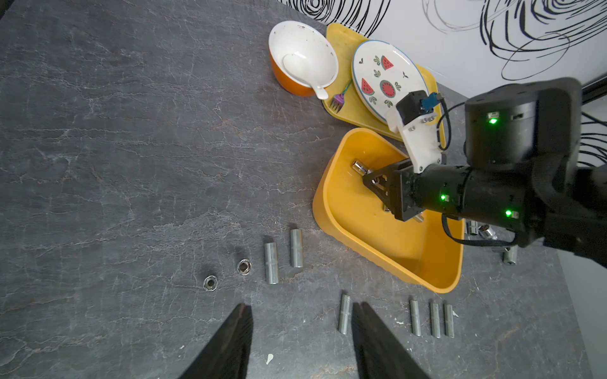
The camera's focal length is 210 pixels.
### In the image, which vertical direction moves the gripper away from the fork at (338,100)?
down

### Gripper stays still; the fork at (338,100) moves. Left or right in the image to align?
left

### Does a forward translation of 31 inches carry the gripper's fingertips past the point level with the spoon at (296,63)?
yes

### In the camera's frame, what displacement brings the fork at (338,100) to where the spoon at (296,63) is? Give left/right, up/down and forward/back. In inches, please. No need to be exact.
left 3 inches, then up 2 inches, then back 1 inch

